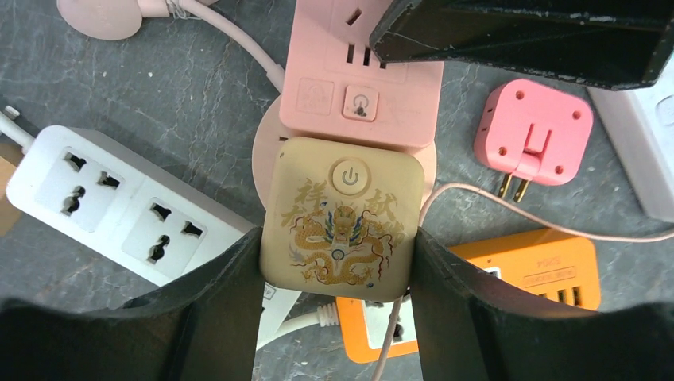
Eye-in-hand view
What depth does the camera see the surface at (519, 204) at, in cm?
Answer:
About 23.1 cm.
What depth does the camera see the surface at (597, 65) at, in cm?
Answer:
About 9.0 cm.
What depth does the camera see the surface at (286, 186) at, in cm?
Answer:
About 12.3 cm.
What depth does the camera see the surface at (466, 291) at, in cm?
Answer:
About 8.1 cm.
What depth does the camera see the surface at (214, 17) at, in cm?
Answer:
About 19.0 cm.
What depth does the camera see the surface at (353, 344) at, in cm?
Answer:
About 19.5 cm.
